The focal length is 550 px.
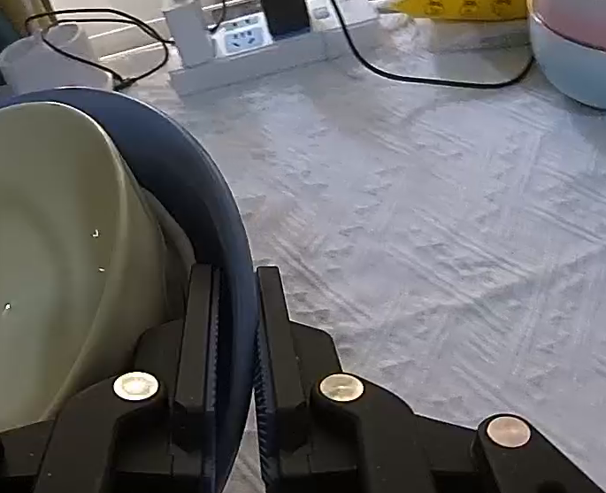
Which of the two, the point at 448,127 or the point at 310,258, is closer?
the point at 310,258

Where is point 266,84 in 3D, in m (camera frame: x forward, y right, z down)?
(0.438, -0.029, -0.134)

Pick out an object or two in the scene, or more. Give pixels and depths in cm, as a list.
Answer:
- white tablecloth (498, 266): 29.0 cm

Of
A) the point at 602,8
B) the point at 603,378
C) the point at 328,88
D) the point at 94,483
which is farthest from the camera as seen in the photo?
the point at 328,88

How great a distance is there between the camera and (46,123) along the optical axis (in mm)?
131

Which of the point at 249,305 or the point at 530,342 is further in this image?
the point at 530,342

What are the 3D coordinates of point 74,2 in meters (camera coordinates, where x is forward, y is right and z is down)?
(1.777, -0.860, -0.909)

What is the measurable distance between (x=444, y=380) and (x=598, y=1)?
8.73 inches

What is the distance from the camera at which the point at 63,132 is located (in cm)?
12.8

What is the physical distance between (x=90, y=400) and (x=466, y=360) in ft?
0.719

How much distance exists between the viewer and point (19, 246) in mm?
154

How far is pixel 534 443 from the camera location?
0.241 feet

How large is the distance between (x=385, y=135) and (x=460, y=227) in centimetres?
9.6

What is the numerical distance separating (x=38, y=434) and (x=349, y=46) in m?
0.422

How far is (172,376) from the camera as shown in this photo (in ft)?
0.287

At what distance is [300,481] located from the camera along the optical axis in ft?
0.247

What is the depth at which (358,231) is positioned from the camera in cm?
32.6

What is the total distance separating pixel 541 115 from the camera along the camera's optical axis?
0.351 m
